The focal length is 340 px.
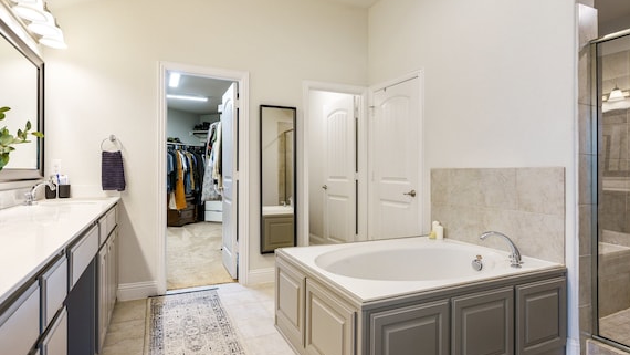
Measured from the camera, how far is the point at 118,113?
284 centimetres

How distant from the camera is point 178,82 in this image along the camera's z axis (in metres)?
5.47

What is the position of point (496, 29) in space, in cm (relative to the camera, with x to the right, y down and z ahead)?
(131, -108, 249)

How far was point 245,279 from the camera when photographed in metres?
3.33

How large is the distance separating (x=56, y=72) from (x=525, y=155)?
11.7 feet

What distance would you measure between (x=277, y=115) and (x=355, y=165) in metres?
1.11

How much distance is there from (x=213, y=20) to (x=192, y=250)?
3035 millimetres

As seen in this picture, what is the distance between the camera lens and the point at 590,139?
2137 millimetres

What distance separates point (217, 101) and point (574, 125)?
242 inches

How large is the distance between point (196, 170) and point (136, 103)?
12.8 ft

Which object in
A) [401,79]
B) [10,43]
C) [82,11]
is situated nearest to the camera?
[10,43]

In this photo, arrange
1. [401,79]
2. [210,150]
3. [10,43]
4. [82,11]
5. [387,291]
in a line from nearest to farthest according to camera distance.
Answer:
[387,291] → [10,43] → [82,11] → [401,79] → [210,150]

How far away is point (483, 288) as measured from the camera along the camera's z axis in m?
1.84

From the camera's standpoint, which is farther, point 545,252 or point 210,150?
point 210,150

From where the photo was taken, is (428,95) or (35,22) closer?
(35,22)

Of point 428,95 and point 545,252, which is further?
point 428,95

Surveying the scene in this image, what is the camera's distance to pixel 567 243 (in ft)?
6.94

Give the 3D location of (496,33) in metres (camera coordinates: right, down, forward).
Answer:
(1.31, -1.04, 2.49)

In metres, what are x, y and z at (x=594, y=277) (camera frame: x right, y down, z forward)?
(1.71, 0.61, 2.16)

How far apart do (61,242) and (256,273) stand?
7.93ft

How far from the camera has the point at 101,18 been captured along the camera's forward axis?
276 centimetres

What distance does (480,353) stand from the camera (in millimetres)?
1824

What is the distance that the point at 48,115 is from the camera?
2617 millimetres
